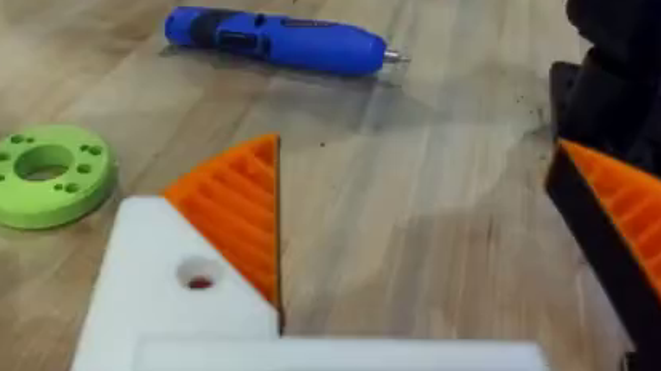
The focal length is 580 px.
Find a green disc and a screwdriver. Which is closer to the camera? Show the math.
Green disc: at (47, 170), depth ≈ 41.2 cm
Screwdriver: at (314, 45), depth ≈ 51.3 cm
Depths: 41.2 < 51.3
Answer: green disc
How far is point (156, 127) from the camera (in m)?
0.461
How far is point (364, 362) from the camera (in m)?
0.100
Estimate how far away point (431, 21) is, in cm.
64.0
